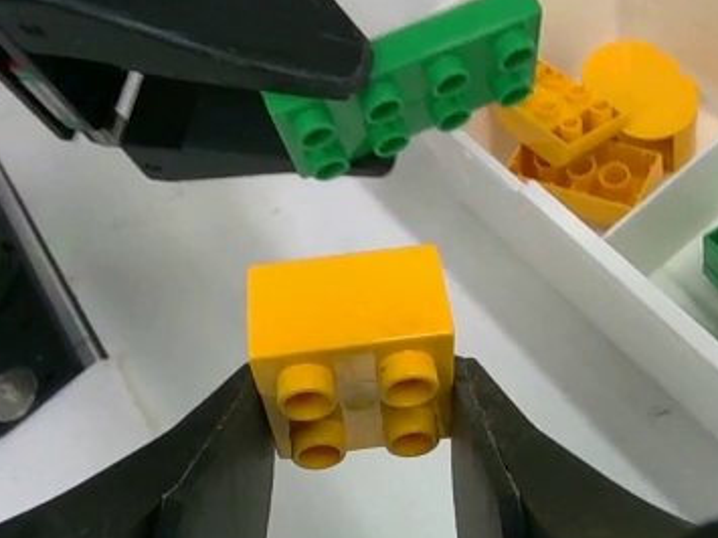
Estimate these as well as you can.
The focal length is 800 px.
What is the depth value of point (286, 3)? ~0.173 m
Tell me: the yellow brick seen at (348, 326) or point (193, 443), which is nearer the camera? point (193, 443)
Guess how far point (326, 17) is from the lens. ~0.171 m
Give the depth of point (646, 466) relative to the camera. ~0.309 m
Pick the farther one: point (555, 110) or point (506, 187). point (555, 110)
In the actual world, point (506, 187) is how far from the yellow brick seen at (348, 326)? ~0.176 m
